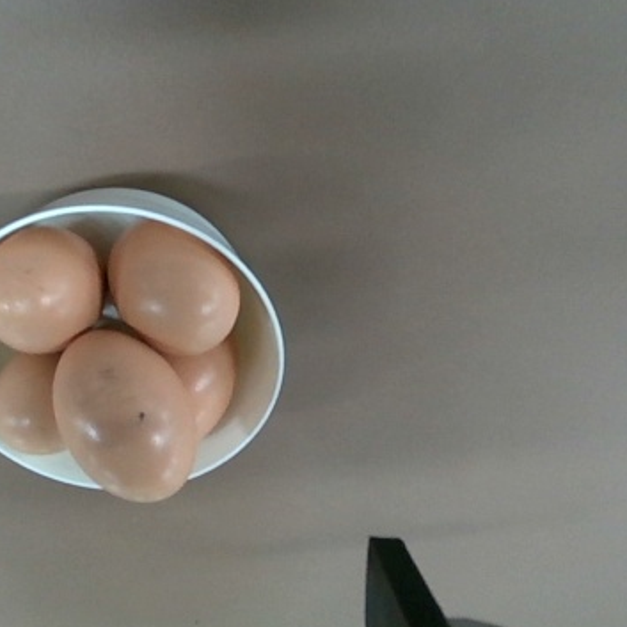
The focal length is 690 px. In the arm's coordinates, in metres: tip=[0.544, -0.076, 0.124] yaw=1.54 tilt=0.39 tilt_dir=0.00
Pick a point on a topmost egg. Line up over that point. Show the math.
Topmost egg: pixel (173, 288)
Where the gripper would land: (176, 400)
Error right in the picture ≈ -0.001 m
Error up in the picture ≈ 0.030 m
Picture right, in the arm's axes = (cos(yaw), sin(yaw)) = (cos(1.54), sin(1.54)) = (0.031, 1.000)
Picture up, in the arm's axes = (-sin(yaw), cos(yaw)) = (-1.000, 0.031)
Move = error right * picture right + error up * picture up = -0.001 * (0.031, 1.000) + 0.030 * (-1.000, 0.031) = (-0.030, 0.000) m
Target = tip + move = (0.544, -0.076) + (-0.030, 0.000) = (0.514, -0.076) m
Length of the move = sqrt((-0.030)^2 + 0.000^2) = 0.030 m
Lined up before the move (within 0.02 m)? 0.030 >= 0.02, so no
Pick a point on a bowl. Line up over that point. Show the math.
Bowl: pixel (256, 334)
Where the gripper would land: (176, 400)
Error right in the picture ≈ 0.028 m
Error up in the picture ≈ 0.002 m
Picture right, in the arm's axes = (cos(yaw), sin(yaw)) = (cos(1.54), sin(1.54)) = (0.031, 1.000)
Picture up, in the arm's axes = (-sin(yaw), cos(yaw)) = (-1.000, 0.031)
Move = error right * picture right + error up * picture up = 0.028 * (0.031, 1.000) + 0.002 * (-1.000, 0.031) = (-0.001, 0.028) m
Target = tip + move = (0.544, -0.076) + (-0.001, 0.028) = (0.543, -0.048) m
Length of the move = sqrt((-0.001)^2 + 0.028^2) = 0.028 m
Lined up before the move (within 0.02 m)? 0.028 >= 0.02, so no
